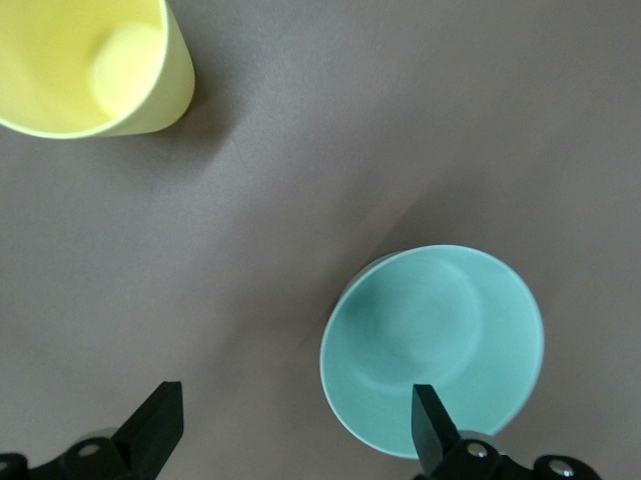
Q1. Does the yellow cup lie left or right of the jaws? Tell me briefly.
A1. For the yellow cup, it's left.

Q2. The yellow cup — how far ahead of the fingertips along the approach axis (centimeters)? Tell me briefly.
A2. The yellow cup is 4.2 cm ahead.

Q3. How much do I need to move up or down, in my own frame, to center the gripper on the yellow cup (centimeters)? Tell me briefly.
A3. A correction of 14.8 cm up.

